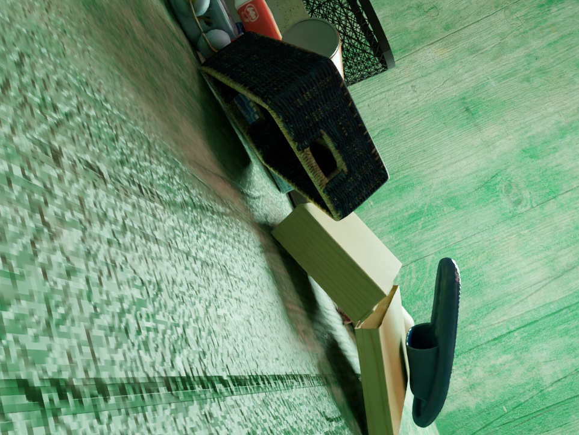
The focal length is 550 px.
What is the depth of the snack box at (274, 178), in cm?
73.1
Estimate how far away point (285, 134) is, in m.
0.519
